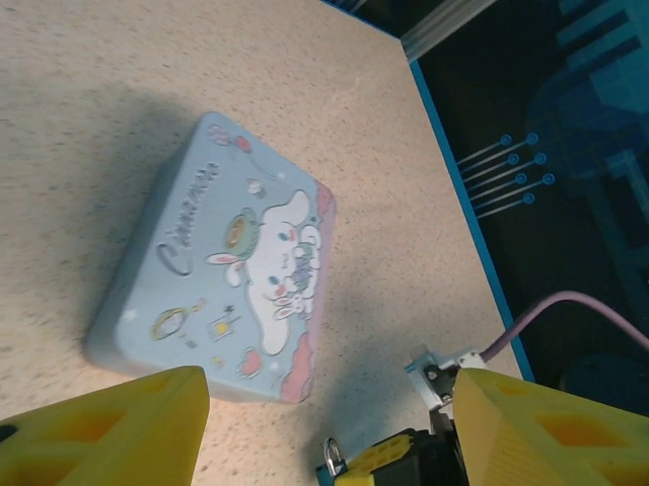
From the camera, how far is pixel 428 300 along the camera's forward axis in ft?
1.72

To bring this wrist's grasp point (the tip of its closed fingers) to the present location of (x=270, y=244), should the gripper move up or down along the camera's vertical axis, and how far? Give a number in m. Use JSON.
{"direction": "up", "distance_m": 0.033}

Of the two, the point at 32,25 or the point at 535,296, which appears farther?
the point at 535,296

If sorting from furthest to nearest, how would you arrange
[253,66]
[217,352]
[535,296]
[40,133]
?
[535,296]
[253,66]
[40,133]
[217,352]

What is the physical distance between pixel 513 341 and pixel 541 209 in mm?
231

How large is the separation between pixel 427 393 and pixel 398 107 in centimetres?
48.8

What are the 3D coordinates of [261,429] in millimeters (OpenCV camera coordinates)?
(-49, 146, 306)

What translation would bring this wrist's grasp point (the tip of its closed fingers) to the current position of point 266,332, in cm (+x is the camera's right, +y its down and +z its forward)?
(-3.8, 2.3, 15.5)

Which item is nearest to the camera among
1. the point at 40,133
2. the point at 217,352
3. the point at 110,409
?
the point at 110,409

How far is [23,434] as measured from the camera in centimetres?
6.2

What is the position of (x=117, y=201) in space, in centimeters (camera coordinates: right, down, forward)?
(-15.1, -2.9, 28.6)

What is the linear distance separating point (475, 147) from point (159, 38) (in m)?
0.57

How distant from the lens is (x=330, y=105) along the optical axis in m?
0.51

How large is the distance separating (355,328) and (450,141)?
0.50 metres

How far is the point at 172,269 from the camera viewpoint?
8.68 inches

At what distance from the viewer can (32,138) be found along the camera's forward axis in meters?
0.26

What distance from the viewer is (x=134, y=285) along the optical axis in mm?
204

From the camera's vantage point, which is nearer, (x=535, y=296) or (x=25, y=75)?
(x=25, y=75)

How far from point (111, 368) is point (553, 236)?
2.183 feet

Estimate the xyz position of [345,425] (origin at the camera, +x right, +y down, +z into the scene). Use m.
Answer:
(0.019, 0.169, 0.363)

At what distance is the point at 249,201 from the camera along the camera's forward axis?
10.69 inches

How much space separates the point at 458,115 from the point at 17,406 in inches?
29.69

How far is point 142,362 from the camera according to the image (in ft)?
0.64

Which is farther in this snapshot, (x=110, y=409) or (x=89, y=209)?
(x=89, y=209)

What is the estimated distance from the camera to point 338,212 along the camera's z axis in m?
0.45

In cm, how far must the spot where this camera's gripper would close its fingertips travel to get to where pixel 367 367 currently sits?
33.0

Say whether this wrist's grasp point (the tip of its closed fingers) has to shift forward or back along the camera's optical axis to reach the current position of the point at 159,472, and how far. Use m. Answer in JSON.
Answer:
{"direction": "back", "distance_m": 0.023}
